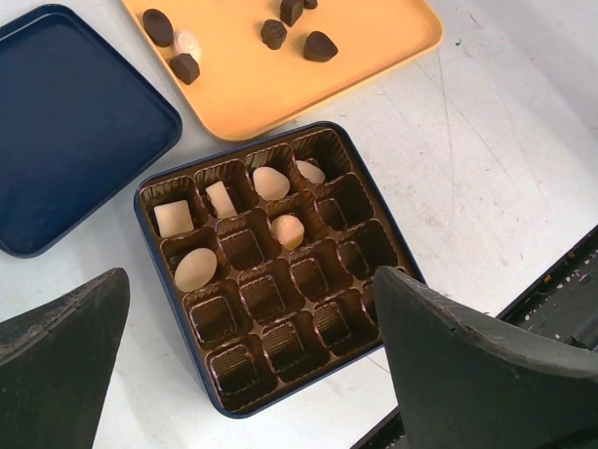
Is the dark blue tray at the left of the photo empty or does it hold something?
Empty
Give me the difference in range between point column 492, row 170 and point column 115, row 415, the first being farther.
165 mm
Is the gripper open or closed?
The gripper is open.
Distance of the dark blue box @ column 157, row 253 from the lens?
291 mm
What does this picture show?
A gripper is positioned over a light tabletop with a compartmented chocolate tray holding a few white pieces, an empty dark blue tray, and an orange tray with mostly dark chocolates.
